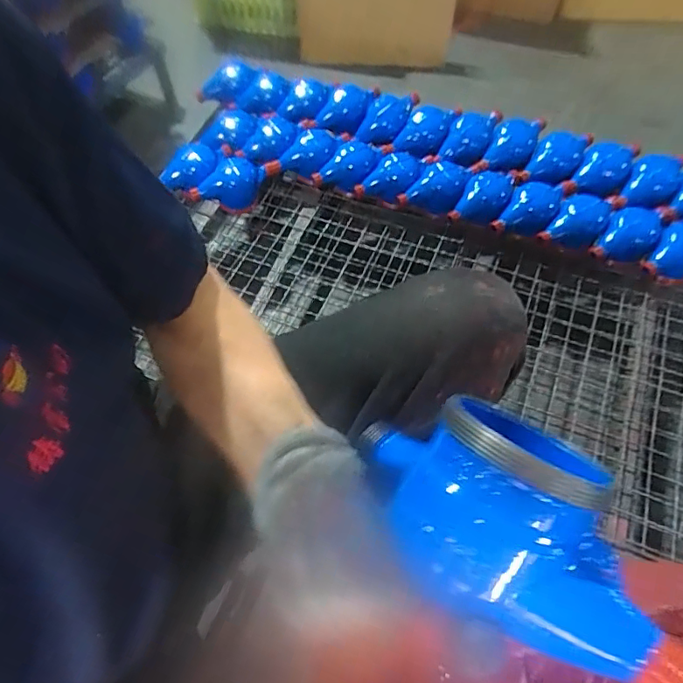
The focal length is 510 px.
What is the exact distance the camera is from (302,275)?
92.5 centimetres

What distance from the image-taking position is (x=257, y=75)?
3.482ft

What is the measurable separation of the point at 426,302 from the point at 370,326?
0.051m

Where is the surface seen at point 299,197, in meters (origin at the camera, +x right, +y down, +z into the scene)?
(-0.086, -0.292, 1.043)

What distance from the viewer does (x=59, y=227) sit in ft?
0.772

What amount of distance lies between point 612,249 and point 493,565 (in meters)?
0.807

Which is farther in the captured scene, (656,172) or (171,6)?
(171,6)

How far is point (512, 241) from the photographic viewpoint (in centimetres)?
91.4

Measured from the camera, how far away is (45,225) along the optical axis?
22.7 centimetres

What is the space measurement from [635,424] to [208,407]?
663 mm

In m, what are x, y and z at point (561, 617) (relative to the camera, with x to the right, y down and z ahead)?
(0.086, 0.108, 0.199)

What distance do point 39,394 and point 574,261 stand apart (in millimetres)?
872

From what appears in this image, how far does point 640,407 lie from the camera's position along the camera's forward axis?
0.771 meters

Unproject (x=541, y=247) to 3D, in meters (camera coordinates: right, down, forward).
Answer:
(0.347, -0.163, 0.902)

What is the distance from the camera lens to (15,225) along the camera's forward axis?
21.3 cm

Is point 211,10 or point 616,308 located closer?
point 616,308

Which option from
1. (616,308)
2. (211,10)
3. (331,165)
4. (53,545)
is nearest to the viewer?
(53,545)

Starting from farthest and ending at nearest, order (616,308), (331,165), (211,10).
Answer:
(211,10)
(331,165)
(616,308)

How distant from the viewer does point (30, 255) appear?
0.223 metres

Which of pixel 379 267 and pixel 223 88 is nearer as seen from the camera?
pixel 379 267

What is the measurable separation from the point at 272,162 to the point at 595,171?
23.15 inches

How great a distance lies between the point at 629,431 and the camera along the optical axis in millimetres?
753

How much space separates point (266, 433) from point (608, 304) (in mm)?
743
